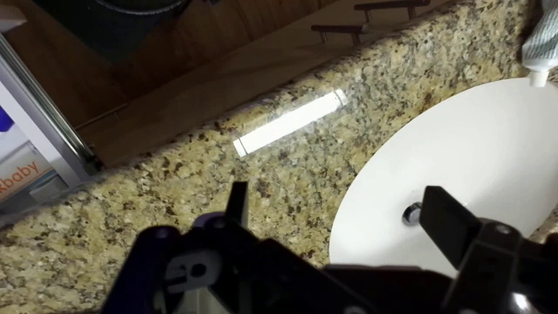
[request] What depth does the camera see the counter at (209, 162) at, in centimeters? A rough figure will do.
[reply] 33 centimeters
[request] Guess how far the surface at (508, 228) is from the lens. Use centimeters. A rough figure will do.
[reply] 12 centimeters
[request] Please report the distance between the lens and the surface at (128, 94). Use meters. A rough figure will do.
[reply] 1.08 meters
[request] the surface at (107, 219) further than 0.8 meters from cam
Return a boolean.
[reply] false
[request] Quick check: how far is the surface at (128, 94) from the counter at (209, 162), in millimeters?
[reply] 887 millimeters
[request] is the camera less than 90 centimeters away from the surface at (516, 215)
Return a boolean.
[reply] true
